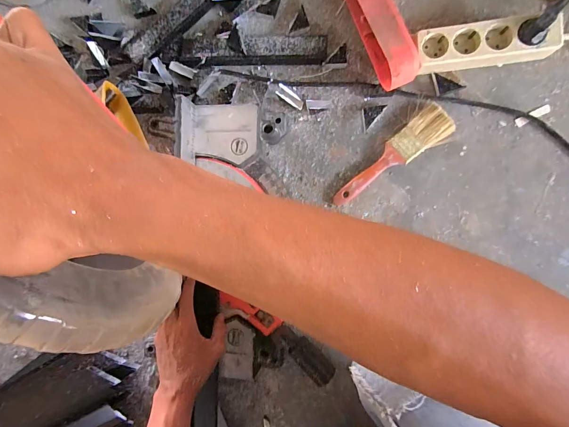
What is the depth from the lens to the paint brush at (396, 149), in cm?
55.1
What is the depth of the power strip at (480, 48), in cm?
51.7
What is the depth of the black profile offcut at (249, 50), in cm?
58.6
